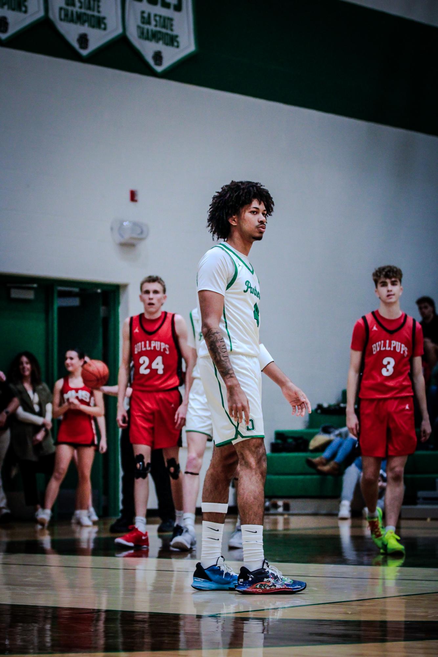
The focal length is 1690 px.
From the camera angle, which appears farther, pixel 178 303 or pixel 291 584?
pixel 178 303

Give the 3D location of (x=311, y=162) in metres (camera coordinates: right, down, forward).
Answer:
(1.20, -2.15, 21.93)

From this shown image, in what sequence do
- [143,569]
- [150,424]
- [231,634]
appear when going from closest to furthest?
[231,634], [143,569], [150,424]

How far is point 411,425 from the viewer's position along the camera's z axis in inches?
410

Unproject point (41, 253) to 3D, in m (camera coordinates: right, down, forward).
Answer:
(-1.86, -0.78, 17.69)

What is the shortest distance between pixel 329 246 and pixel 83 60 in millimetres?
5073

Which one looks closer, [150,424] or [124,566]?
[124,566]

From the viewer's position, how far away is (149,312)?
11.7 m

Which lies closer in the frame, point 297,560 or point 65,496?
point 297,560

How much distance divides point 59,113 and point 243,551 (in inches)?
475

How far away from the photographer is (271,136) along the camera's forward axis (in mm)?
21292

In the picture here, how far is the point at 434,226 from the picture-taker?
24.3m

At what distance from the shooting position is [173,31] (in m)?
19.6

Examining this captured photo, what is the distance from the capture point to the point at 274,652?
4.41m

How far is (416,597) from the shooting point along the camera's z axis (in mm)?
6382

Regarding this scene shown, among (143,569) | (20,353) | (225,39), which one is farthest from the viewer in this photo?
(225,39)

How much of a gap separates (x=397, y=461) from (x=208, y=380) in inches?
144

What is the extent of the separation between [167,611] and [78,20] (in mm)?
13169

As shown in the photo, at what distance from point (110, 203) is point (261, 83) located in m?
3.57

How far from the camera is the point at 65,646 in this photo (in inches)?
179

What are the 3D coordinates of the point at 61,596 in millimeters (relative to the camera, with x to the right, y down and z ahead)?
(-610, 1040, 6551)

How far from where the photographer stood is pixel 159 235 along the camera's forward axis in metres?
19.3

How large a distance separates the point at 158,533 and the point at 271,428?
24.4ft
